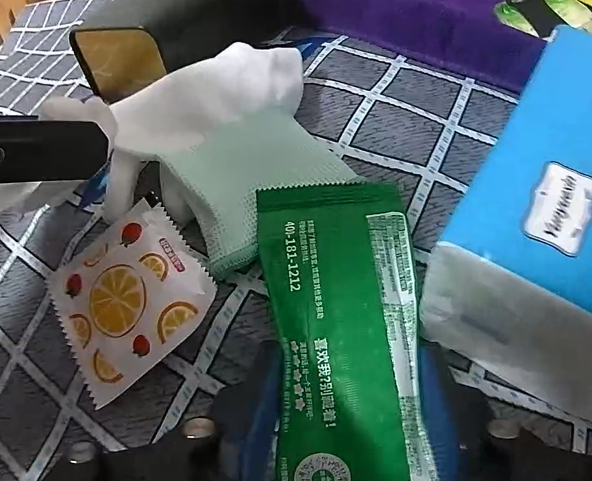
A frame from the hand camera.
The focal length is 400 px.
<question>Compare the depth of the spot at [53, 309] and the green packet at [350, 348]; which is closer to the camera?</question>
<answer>Should be the green packet at [350, 348].</answer>
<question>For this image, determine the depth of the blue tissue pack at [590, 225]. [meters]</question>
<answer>0.076m or so.</answer>
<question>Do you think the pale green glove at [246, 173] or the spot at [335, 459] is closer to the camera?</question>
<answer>the spot at [335, 459]</answer>
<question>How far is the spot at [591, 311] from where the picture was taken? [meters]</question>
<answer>About 0.066m.</answer>
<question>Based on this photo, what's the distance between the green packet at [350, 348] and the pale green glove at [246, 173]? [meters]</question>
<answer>Roughly 0.078m in a straight line.</answer>
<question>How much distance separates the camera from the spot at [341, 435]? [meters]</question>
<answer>Looks like 0.106m.</answer>
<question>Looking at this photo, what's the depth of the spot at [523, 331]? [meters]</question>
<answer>I'd estimate 0.083m.</answer>
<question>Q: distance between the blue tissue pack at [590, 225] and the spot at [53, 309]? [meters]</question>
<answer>~0.193m</answer>
